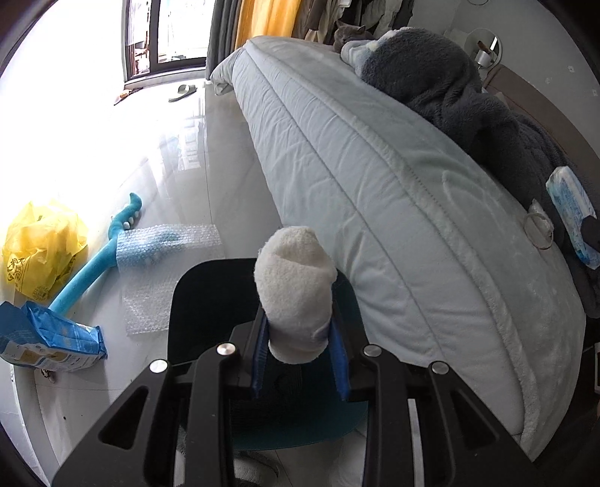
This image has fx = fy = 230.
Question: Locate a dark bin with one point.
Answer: (195, 299)

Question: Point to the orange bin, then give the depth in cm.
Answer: There isn't an orange bin in this view.

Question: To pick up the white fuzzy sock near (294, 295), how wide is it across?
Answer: 3.4 centimeters.

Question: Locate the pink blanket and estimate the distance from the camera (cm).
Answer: I don't see any pink blanket in this image.

